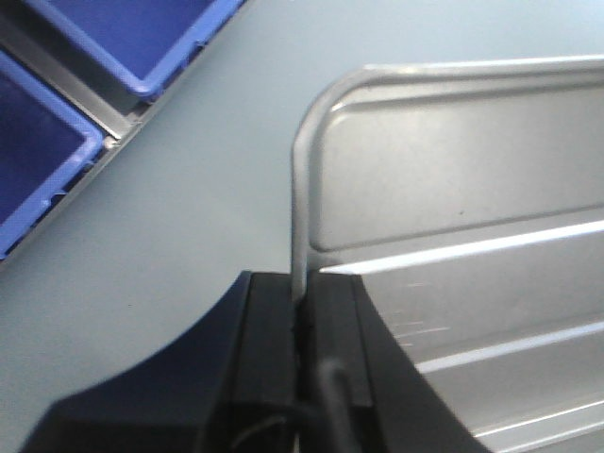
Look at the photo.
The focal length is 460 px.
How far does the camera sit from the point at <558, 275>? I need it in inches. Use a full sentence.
From the lens, the point at <558, 275> is about 7.4 in away.
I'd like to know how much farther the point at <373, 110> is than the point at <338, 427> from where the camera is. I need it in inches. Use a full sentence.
Along the depth axis, the point at <373, 110> lies beyond the point at <338, 427> by 2.8 in.
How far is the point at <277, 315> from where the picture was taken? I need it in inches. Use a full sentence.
The distance from the camera to the point at <277, 315> is 3.8 in.
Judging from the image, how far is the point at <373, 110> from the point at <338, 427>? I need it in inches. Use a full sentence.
The distance from the point at <373, 110> to the point at <338, 427> is 3.7 in.
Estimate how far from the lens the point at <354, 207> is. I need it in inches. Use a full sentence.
The point at <354, 207> sits 6.1 in from the camera.
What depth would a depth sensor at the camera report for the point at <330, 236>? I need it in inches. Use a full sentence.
In camera coordinates, the point at <330, 236> has a depth of 6.0 in.
